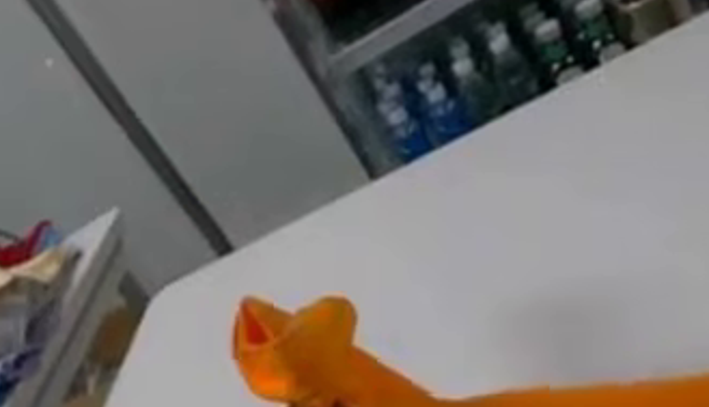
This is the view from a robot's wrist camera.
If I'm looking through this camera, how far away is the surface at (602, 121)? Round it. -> 52 centimetres
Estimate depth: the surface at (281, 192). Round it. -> 204 centimetres
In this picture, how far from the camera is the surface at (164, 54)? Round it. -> 184 centimetres
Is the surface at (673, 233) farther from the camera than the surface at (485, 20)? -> No
